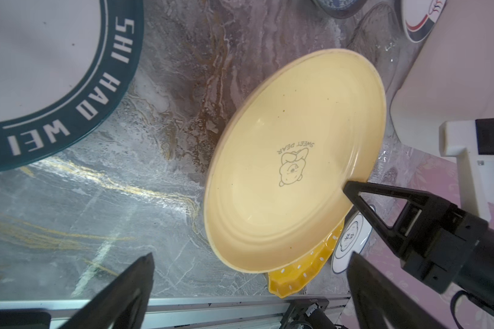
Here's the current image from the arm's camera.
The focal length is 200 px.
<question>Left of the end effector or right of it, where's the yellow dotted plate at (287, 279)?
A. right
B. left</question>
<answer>A</answer>
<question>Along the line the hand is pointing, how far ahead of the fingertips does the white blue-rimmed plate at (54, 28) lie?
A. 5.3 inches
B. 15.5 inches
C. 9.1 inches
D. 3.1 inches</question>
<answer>D</answer>
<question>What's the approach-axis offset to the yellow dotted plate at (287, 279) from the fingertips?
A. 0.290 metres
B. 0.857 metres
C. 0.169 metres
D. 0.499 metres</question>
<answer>C</answer>
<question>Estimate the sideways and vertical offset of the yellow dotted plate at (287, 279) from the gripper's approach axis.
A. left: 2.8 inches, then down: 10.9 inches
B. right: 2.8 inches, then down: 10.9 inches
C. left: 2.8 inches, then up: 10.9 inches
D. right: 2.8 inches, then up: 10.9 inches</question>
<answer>B</answer>
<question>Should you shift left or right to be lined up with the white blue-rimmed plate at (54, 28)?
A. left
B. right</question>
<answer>A</answer>
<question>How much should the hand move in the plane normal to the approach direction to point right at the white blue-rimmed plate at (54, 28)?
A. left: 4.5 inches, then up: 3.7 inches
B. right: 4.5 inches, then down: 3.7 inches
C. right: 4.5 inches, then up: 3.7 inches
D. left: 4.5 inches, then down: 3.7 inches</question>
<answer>A</answer>
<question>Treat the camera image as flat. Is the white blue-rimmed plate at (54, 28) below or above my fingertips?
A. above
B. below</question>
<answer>A</answer>
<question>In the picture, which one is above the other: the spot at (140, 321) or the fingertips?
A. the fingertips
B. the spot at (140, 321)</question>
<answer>A</answer>
